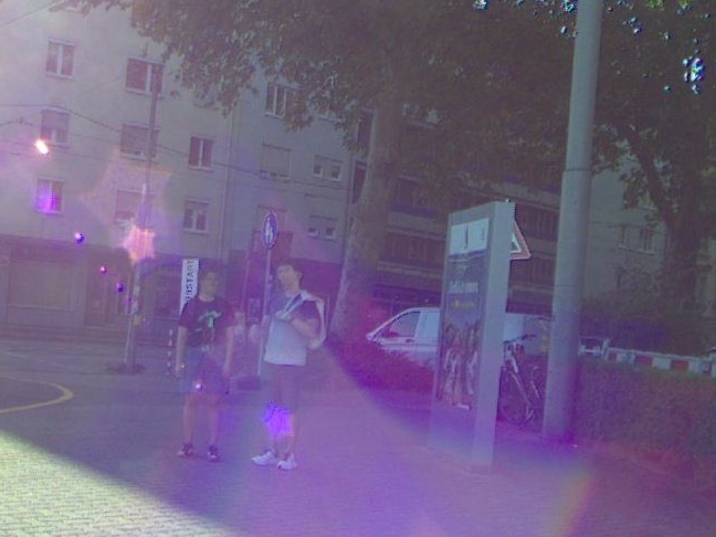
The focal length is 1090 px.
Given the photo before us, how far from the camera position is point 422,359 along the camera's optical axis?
24.8 meters

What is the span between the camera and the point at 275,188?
5176 cm

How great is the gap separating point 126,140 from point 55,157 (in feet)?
11.3

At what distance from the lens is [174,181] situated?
47.6 metres

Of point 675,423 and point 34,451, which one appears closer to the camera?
point 34,451

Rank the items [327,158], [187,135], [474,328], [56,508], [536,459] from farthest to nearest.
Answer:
[327,158]
[187,135]
[536,459]
[474,328]
[56,508]

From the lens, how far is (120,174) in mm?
45993

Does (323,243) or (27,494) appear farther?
(323,243)

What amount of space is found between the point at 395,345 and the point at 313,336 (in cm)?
1623

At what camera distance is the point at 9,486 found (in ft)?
23.9

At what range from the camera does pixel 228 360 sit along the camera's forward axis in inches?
369

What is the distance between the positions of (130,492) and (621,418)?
629 centimetres

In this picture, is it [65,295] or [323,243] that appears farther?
[323,243]

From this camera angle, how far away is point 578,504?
9.25m

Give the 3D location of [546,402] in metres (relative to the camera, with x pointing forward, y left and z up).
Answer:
(13.38, -2.15, -1.54)

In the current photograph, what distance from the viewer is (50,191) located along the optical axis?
44.0 meters

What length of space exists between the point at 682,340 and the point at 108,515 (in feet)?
29.4

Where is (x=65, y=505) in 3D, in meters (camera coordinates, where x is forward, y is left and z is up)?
(6.89, 1.92, -1.50)

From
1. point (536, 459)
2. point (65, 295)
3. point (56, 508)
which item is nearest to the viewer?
point (56, 508)

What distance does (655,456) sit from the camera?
1149cm

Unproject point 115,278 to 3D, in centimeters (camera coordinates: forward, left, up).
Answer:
(4731, 1074, -39)

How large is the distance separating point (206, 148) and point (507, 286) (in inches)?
1617

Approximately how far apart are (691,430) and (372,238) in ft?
41.9
